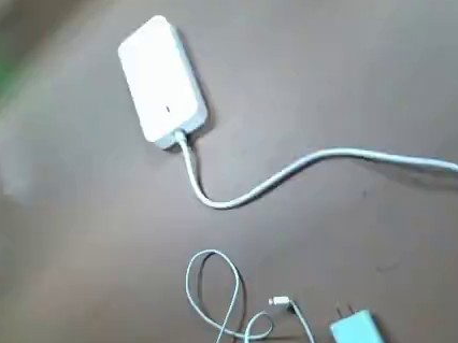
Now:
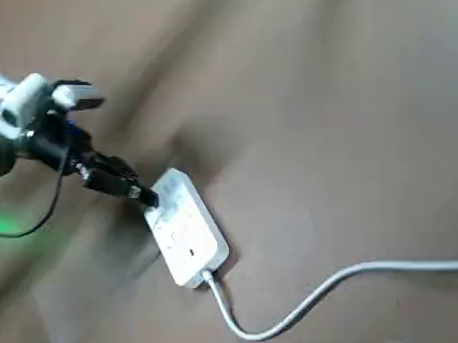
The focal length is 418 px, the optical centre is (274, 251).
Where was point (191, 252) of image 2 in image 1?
[168, 109]
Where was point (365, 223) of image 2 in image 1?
[350, 109]
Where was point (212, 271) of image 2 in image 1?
[186, 133]
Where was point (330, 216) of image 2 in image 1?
[317, 97]
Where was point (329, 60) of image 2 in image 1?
out of view
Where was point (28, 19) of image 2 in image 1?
out of view
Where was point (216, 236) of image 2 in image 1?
[197, 96]
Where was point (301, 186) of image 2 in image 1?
[294, 61]
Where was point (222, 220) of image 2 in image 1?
[204, 84]
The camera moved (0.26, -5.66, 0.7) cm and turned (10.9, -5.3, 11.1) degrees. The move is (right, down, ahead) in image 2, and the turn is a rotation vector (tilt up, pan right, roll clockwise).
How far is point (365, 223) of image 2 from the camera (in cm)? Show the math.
Same point in image 1: (350, 109)
Lens distortion: small
Without the rotation = (350, 109) rotated by (-10.9, 5.3, -11.1) degrees = (365, 176)
Disparity in y = 176 - 223 = -47 px
Pixels from centre = 176 - 251 = -75 px
Depth = (focal length × move down - pixels from centre × move ahead) / disparity = (418 × (-5.66) - (-75) × 0.7) / (-47) = (-2365.88 - (-52.5)) / (-47) = -2313.38 / (-47) = 49.2 cm
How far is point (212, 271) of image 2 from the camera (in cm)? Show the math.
Same point in image 1: (186, 133)
Lens distortion: small
Without the rotation = (186, 133) rotated by (-10.9, 5.3, -11.1) degrees = (215, 231)
Disparity in y = 231 - 271 = -40 px
Pixels from centre = 231 - 251 = -20 px
Depth = (focal length × move down - pixels from centre × move ahead) / disparity = (418 × (-5.66) - (-20) × 0.7) / (-40) = (-2365.88 - (-14)) / (-40) = -2351.88 / (-40) = 58.8 cm
